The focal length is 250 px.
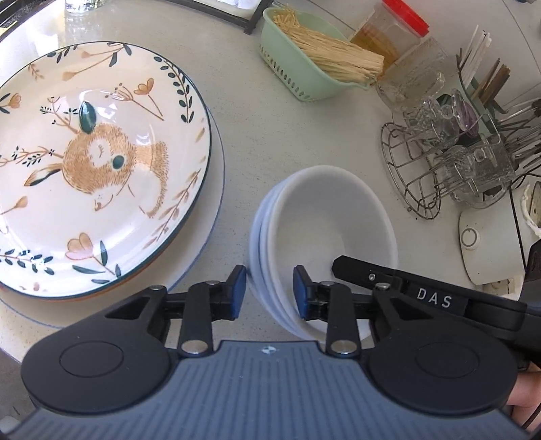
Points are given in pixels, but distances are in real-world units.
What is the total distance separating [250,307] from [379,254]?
0.107 metres

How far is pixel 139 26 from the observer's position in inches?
8.04

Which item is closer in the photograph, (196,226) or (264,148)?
(196,226)

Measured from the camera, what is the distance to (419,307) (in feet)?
0.253

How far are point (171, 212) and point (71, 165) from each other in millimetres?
79

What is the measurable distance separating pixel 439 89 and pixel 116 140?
432 mm

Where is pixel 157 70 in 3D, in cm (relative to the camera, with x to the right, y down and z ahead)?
(-8.4, -10.6, 15.3)

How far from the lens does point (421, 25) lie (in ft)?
0.833

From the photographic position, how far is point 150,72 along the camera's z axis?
6.04 inches

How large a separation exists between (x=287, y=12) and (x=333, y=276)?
30.4 centimetres

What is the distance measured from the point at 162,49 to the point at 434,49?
0.408 meters

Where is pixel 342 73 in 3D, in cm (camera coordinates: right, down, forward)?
(7.9, -15.3, 24.1)

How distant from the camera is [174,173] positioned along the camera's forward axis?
5.79 inches

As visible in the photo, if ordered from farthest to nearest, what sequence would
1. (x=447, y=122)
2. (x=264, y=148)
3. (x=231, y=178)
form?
1. (x=447, y=122)
2. (x=264, y=148)
3. (x=231, y=178)

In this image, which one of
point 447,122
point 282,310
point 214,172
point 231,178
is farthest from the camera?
point 447,122

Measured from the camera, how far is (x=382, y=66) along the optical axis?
0.752ft

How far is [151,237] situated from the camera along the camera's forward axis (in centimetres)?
12.4

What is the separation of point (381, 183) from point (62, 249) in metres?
0.332

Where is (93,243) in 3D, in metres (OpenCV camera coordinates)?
(-0.100, 0.017, 0.118)

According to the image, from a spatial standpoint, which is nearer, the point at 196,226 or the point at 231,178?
the point at 196,226

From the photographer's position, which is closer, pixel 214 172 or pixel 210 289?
pixel 210 289

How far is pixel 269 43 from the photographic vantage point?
23.8cm

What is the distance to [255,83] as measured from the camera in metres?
0.256
